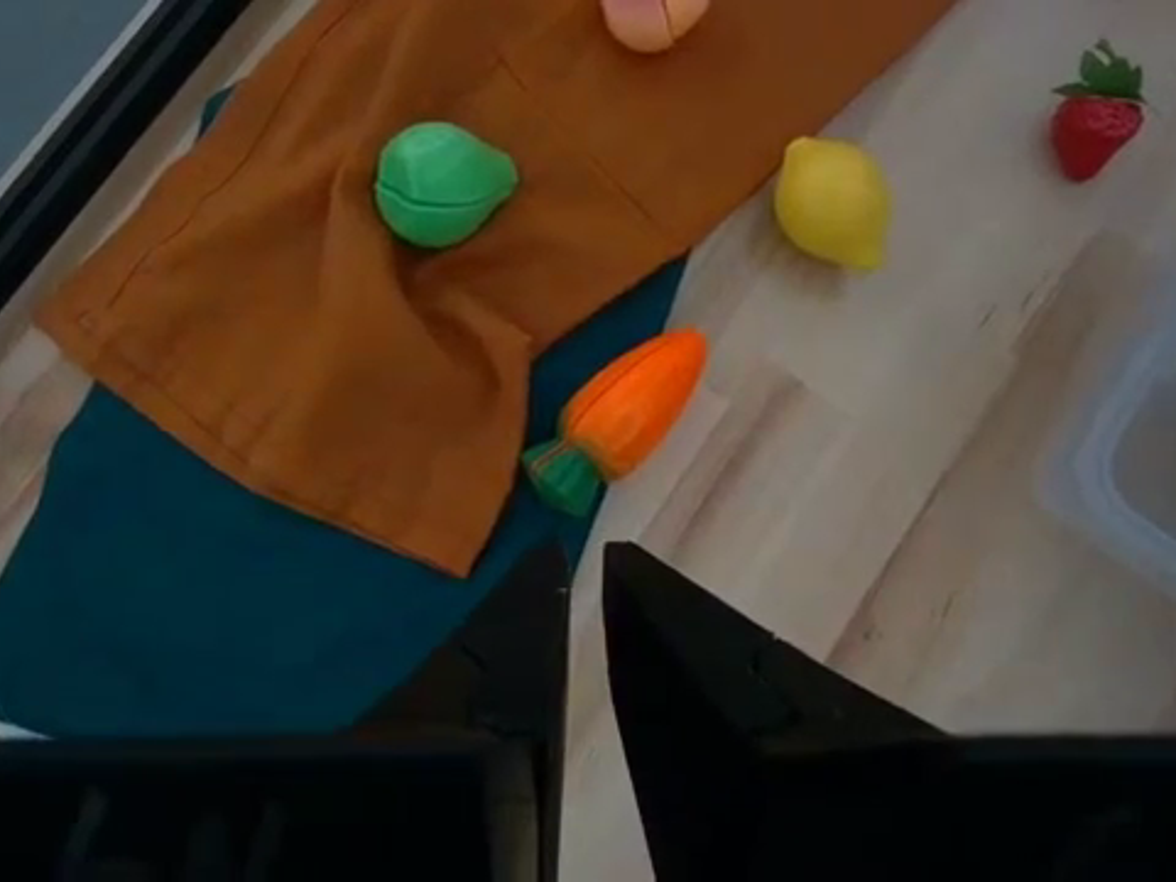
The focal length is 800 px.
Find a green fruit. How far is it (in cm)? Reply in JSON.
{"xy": [447, 175], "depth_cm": 31.9}
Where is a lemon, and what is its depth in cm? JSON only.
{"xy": [834, 194], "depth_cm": 32.5}
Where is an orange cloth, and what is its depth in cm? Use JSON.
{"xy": [322, 351], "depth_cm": 32.9}
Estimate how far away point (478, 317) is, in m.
0.335
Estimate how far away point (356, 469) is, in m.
0.337
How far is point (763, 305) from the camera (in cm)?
35.6
